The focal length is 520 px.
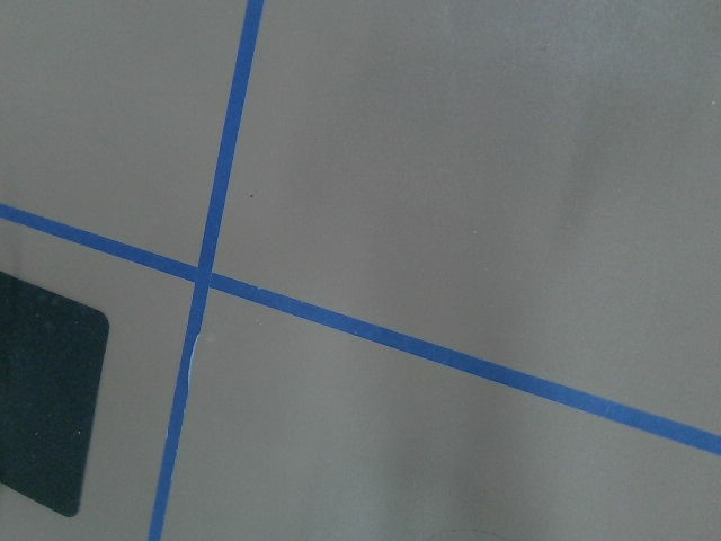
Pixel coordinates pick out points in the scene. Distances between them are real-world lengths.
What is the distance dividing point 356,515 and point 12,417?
264 mm

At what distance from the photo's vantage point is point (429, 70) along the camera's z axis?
270mm

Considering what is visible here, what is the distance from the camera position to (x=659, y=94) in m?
0.245

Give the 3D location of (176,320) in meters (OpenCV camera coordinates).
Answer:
(-0.118, 0.033, 0.332)

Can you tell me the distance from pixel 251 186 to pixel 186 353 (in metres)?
0.117

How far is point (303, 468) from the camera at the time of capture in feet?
1.066

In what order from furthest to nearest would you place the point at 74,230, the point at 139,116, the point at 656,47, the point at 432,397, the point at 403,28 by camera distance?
the point at 74,230
the point at 139,116
the point at 432,397
the point at 403,28
the point at 656,47

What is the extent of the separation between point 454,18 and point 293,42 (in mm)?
88

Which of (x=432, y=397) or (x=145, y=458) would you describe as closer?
(x=432, y=397)

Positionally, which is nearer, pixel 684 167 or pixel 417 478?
pixel 684 167

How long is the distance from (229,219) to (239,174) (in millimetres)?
28

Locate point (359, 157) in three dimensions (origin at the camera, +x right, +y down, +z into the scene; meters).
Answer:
(0.000, -0.061, 0.286)

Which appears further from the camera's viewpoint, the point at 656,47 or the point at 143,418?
the point at 143,418

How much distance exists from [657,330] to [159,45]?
31.8cm

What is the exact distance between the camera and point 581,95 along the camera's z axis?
25.4 cm

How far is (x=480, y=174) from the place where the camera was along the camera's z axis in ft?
0.890

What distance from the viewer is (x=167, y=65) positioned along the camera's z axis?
30.8 centimetres

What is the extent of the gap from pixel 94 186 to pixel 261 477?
0.216 meters

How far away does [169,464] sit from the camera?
1.153ft

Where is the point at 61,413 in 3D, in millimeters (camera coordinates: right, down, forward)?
(-213, 103, 368)

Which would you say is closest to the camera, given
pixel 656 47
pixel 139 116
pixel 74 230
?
pixel 656 47

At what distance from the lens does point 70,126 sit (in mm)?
332

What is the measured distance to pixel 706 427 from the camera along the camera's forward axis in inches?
10.31
